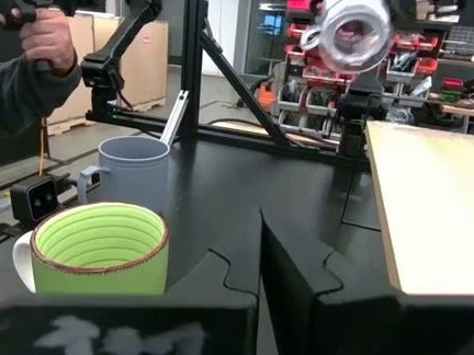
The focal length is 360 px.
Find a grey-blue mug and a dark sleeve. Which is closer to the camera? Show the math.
Grey-blue mug: at (132, 169), depth ≈ 42.7 cm
Dark sleeve: at (3, 95), depth ≈ 50.8 cm
Comparison: 42.7 < 50.8
Closer to the camera: grey-blue mug
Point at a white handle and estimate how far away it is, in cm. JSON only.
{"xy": [18, 247], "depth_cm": 26.9}
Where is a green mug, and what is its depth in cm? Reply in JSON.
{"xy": [93, 251], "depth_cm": 28.1}
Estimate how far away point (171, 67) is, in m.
3.758
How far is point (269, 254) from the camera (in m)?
0.086
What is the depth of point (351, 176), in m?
0.687
